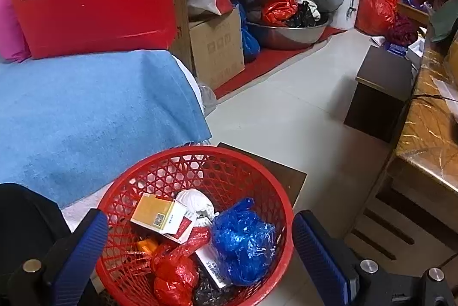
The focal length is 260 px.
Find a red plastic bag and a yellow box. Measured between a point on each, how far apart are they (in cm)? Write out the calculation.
Red plastic bag: at (174, 277), depth ≈ 29.5 cm
Yellow box: at (157, 212), depth ≈ 32.2 cm
Difference in the image plane ≈ 8.3 cm
Depth difference = 32.2 - 29.5 = 2.7 cm
Distance = √(difference in the image plane² + depth difference²) = √(8.3² + 2.7²) = 8.7 cm
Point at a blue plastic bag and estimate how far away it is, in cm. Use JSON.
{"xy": [243, 243], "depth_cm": 27.3}
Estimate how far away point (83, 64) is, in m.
0.463
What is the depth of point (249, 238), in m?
0.272
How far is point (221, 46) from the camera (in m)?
1.005
